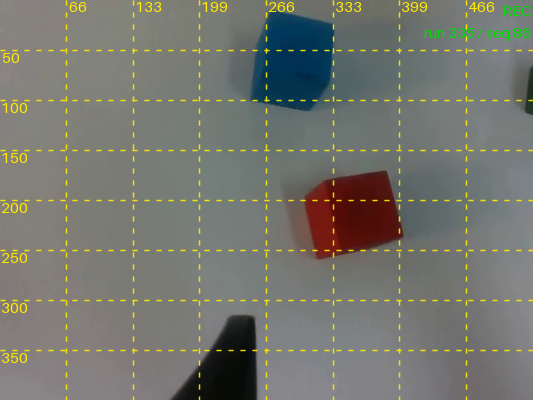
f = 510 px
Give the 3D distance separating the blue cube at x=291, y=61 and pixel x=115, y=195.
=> 0.155 m
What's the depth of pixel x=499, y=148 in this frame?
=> 0.438 m
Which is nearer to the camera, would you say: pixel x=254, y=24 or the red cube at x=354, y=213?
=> the red cube at x=354, y=213
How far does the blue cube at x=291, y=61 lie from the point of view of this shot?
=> 0.359 m
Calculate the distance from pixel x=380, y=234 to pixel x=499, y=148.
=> 0.168 m
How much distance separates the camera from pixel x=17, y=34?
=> 0.370 m
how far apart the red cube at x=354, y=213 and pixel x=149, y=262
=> 0.143 m
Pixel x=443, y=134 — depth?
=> 0.429 m
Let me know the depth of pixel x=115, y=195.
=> 0.356 m
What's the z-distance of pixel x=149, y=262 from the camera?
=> 0.350 m
